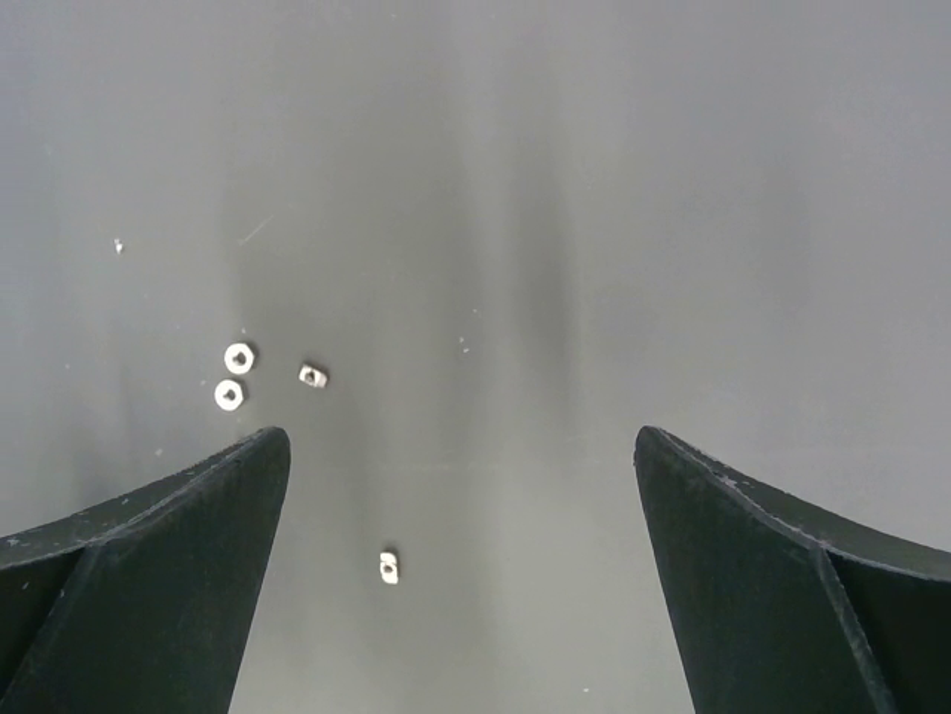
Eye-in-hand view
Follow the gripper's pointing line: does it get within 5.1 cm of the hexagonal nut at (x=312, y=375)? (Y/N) N
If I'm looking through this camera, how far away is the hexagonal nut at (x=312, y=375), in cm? 28.6 cm
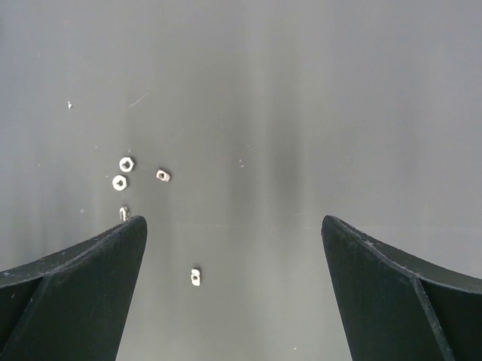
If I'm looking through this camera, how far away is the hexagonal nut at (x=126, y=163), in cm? 28.7 cm
